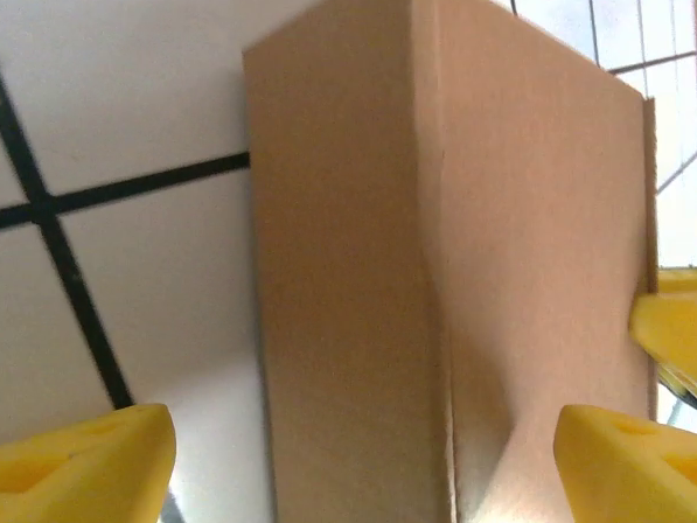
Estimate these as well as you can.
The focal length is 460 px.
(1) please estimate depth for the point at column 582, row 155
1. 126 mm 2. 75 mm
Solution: 1
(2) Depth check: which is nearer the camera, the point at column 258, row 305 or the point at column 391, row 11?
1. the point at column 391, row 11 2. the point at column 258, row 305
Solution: 1
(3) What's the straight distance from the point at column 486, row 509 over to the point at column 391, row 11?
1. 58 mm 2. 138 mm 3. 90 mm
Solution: 3
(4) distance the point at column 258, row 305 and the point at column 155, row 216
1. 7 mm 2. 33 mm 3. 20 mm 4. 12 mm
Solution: 2
